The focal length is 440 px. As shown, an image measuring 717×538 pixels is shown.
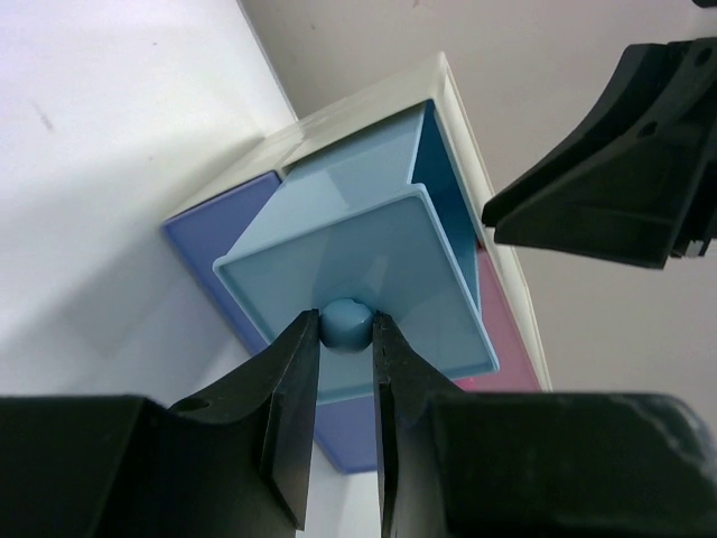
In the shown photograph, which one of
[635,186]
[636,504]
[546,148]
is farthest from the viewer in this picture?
[546,148]

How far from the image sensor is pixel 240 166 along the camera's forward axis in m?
0.287

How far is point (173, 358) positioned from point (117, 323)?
0.035 meters

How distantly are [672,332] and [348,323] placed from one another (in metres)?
0.630

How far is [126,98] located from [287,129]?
0.442ft

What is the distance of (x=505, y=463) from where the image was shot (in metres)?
0.030

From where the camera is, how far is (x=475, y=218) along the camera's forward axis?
0.211 m

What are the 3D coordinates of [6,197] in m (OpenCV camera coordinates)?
(-0.141, -0.028, 0.172)

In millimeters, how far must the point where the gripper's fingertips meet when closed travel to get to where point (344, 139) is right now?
114

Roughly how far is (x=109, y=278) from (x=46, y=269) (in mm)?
28

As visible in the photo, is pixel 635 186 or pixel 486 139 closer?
pixel 635 186

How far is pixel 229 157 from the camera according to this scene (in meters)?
0.321

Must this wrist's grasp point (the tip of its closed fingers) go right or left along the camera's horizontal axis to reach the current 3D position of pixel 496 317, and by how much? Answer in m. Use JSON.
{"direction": "right", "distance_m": 0.077}

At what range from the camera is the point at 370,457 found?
317 millimetres

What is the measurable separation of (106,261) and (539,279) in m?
0.534

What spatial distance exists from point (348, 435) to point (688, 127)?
0.261 meters

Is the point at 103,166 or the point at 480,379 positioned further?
the point at 480,379

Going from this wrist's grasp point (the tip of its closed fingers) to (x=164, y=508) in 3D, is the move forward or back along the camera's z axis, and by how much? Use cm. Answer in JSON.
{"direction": "back", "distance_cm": 10.4}

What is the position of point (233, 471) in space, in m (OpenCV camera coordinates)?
(-0.017, 0.026, 0.057)

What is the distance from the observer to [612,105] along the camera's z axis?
234 mm

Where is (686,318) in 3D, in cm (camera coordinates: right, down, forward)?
(43.3, 6.6, 58.2)

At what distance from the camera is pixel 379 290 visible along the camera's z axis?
0.139 meters

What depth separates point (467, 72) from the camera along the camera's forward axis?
496mm

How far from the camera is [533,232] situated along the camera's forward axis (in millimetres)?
223

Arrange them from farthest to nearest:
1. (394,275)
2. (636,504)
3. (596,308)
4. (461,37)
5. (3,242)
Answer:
1. (596,308)
2. (461,37)
3. (3,242)
4. (394,275)
5. (636,504)

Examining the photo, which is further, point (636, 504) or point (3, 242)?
point (3, 242)

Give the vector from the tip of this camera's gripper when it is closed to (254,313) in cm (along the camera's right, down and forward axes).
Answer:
(-3.0, -0.4, 0.1)
